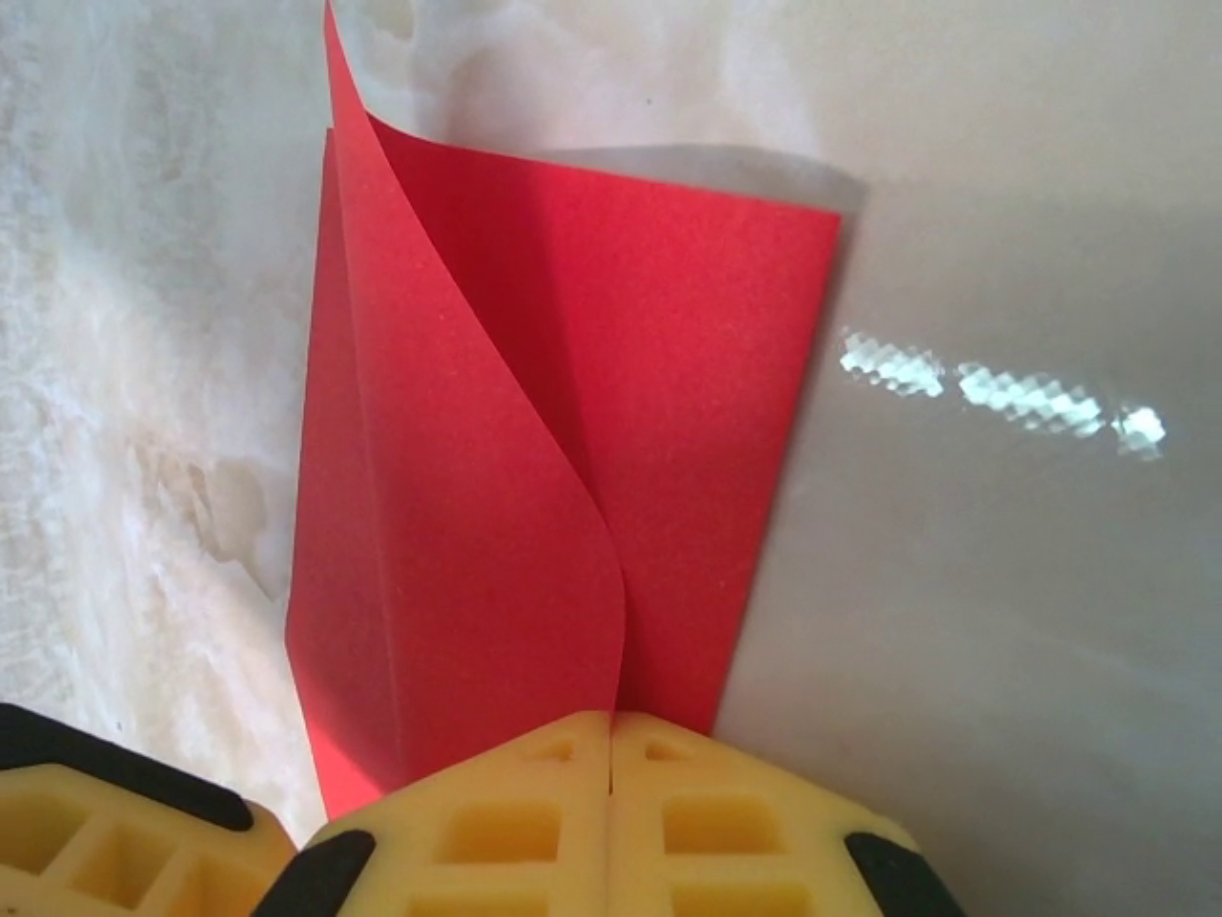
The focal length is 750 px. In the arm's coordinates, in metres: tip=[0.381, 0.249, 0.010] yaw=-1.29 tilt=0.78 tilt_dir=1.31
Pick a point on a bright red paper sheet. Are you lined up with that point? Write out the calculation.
Bright red paper sheet: at (558, 352)
Going straight down, the gripper lands at: (622, 747)
Offset right in the image: about -0.007 m
Offset up in the image: about 0.049 m
Image right, in the arm's axes = (cos(yaw), sin(yaw)) = (cos(-1.29), sin(-1.29)) = (0.277, -0.961)
Image up, in the arm's axes = (-sin(yaw), cos(yaw)) = (0.961, 0.277)
Move = offset right * image right + offset up * image up = -0.007 * (0.277, -0.961) + 0.049 * (0.961, 0.277) = (0.045, 0.020) m
New position = tip + move = (0.381, 0.249) + (0.045, 0.020) = (0.426, 0.269) m
Distance to move = sqrt(0.045^2 + 0.020^2) = 0.049 m
Lined up (within 0.02 m)? 0.049 >= 0.02, so no
